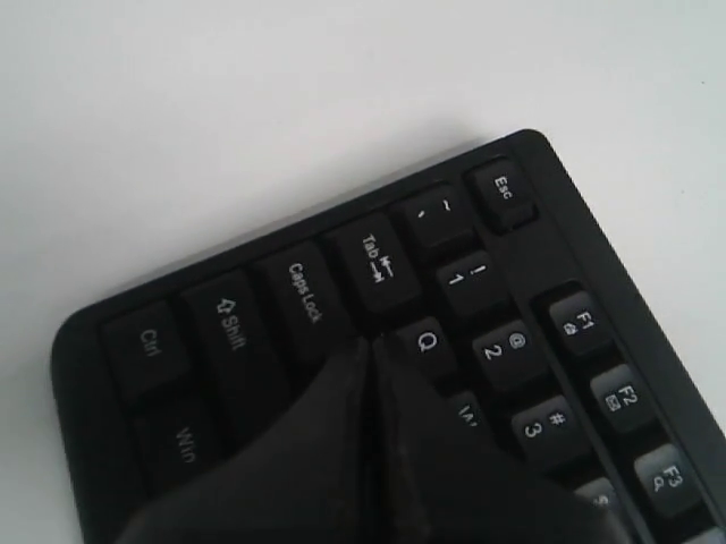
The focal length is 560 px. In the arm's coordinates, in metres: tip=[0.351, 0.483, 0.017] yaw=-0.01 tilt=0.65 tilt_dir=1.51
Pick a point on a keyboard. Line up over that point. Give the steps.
Keyboard: pixel (478, 260)
Spot straight below the gripper: (361, 408)
Offset right in the picture: about 0.027 m
Offset up in the picture: about 0.035 m
Picture right, in the arm's axes = (cos(yaw), sin(yaw)) = (cos(-0.01), sin(-0.01)) = (1.000, -0.010)
Picture up, in the arm's axes = (-sin(yaw), cos(yaw)) = (0.010, 1.000)
Move = offset right * picture right + offset up * picture up = 0.027 * (1.000, -0.010) + 0.035 * (0.010, 1.000) = (0.027, 0.035) m
Goal = tip + move = (0.351, 0.483) + (0.027, 0.035) = (0.378, 0.518) m
Length of the move = sqrt(0.027^2 + 0.035^2) = 0.044 m
Already lined up (within 0.02 m)? 0.044 >= 0.02, so no
